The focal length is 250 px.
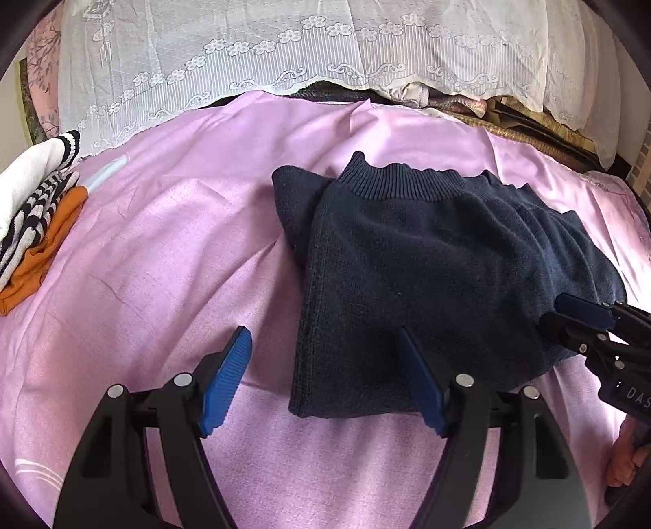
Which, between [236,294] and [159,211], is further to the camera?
[159,211]

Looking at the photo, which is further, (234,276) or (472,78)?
(472,78)

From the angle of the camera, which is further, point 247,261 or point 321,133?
point 321,133

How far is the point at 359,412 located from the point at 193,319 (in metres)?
0.095

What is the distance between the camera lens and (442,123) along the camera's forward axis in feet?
1.149

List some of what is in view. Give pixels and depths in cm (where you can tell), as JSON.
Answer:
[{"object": "pink sheet", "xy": [162, 252], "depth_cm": 15.3}, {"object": "navy knit sweater", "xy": [427, 264], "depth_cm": 13.4}, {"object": "white lace cloth", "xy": [325, 53]}]

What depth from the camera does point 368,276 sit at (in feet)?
0.424

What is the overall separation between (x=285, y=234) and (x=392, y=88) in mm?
506

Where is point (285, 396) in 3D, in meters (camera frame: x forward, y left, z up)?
(0.107, 0.018, -0.061)

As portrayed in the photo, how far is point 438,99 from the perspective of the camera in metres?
0.448

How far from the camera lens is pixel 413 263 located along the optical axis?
135mm

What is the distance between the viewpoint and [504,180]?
0.897 feet

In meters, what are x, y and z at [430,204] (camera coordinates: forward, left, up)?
(0.180, -0.086, 0.050)

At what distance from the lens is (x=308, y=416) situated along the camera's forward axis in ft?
0.306

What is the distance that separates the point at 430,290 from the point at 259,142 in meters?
0.305

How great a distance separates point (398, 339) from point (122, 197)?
0.308 metres

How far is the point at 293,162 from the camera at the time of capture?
26.8 cm

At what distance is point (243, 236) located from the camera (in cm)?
18.0
